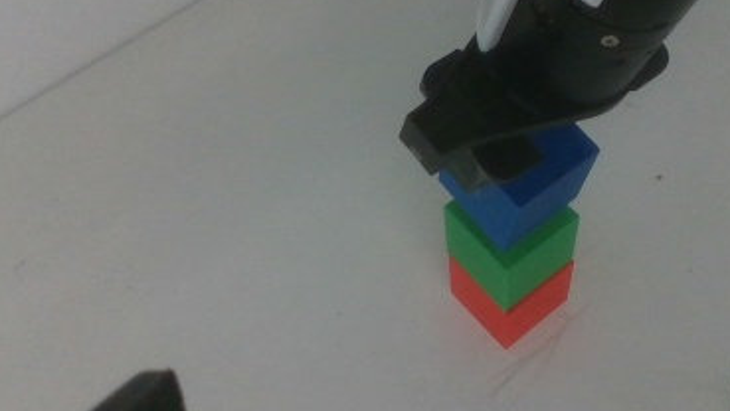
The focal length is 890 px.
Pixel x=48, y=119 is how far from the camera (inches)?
26.8

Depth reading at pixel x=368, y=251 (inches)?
22.7

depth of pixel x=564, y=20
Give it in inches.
11.1

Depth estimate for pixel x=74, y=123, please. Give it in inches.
26.6

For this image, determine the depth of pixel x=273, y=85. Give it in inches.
26.3

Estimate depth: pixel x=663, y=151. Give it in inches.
22.8

